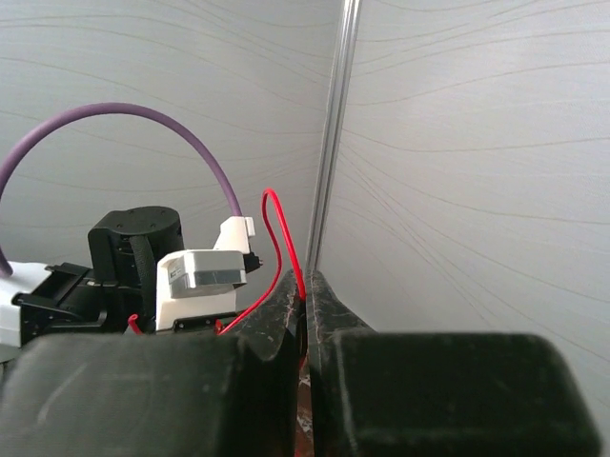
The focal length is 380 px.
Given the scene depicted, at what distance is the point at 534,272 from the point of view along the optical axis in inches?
23.63

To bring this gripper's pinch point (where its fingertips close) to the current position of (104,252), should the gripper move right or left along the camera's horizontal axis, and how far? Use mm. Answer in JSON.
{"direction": "left", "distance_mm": 156}

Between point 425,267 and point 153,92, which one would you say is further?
point 425,267

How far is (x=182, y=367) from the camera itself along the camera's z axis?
32mm

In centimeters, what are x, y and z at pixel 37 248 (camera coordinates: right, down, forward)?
(-49.3, 3.0, 67.6)

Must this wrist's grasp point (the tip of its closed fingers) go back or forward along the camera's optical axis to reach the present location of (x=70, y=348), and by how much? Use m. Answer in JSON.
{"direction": "back", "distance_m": 0.116}

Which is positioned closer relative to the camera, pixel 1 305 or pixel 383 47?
pixel 1 305

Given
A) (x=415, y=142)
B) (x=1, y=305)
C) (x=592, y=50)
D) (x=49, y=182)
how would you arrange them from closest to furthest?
1. (x=1, y=305)
2. (x=592, y=50)
3. (x=49, y=182)
4. (x=415, y=142)

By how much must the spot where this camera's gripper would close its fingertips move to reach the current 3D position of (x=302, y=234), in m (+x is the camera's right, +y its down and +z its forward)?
(-0.008, -0.009, 0.895)

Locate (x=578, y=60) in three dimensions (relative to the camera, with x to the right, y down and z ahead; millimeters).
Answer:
(368, -233, 503)

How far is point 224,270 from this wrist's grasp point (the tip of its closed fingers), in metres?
0.113

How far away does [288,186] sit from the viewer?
94.8 centimetres

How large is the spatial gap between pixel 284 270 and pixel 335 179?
295 millimetres

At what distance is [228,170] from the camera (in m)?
0.835

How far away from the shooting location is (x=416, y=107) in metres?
0.730

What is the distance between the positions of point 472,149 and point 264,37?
0.468 m

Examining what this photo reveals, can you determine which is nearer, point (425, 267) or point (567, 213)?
point (567, 213)

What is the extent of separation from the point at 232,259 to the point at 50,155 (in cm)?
55.8

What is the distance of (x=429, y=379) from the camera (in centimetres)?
3.1

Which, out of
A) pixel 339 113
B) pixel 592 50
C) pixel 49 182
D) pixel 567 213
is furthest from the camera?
pixel 339 113

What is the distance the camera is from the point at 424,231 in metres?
0.770

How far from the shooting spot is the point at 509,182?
608 millimetres

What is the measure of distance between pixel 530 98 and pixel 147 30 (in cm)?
63.6

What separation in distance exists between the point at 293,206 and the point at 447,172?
16.39 inches

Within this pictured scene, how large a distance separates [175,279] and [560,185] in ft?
1.835

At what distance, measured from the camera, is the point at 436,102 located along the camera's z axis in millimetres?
694

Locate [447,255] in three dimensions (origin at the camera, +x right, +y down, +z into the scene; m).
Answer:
(0.275, 0.047, 0.733)
